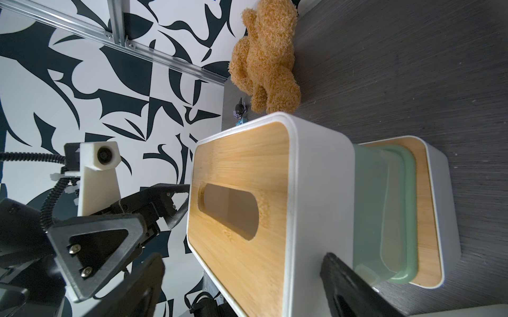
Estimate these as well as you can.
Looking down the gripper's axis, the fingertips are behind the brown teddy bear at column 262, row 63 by 41.0 cm.
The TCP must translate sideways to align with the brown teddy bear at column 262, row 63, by 3.7 cm to the right.
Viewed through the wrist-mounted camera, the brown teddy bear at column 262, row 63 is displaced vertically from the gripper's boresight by 9.1 cm up.
